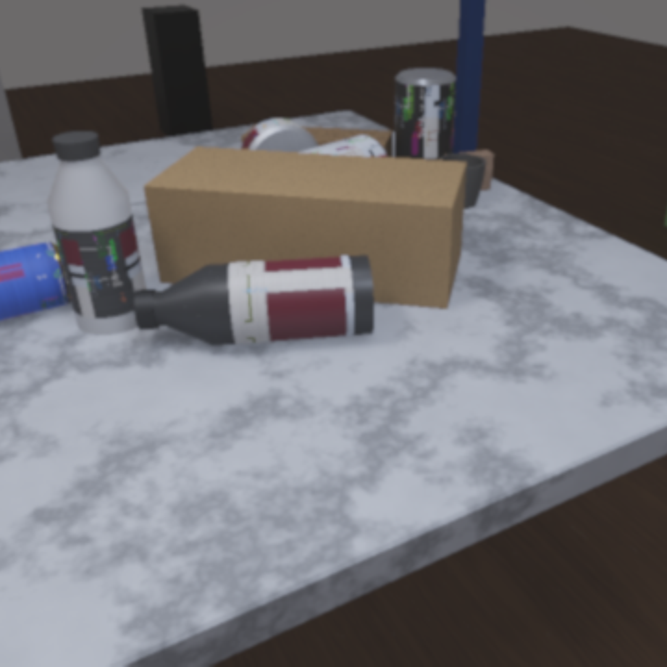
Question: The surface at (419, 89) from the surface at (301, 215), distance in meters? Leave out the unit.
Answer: 0.28

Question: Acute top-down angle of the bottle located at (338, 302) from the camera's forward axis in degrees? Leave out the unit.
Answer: 86

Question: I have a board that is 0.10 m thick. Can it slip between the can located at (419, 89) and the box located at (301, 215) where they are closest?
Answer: Yes.

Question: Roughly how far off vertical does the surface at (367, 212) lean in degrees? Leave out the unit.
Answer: 0

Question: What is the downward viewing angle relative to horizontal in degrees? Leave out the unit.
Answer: 31

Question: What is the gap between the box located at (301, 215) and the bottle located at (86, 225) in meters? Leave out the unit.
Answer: 0.03

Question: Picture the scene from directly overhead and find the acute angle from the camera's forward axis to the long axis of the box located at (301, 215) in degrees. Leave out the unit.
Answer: 74

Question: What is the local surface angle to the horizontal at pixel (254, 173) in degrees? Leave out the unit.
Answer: 0

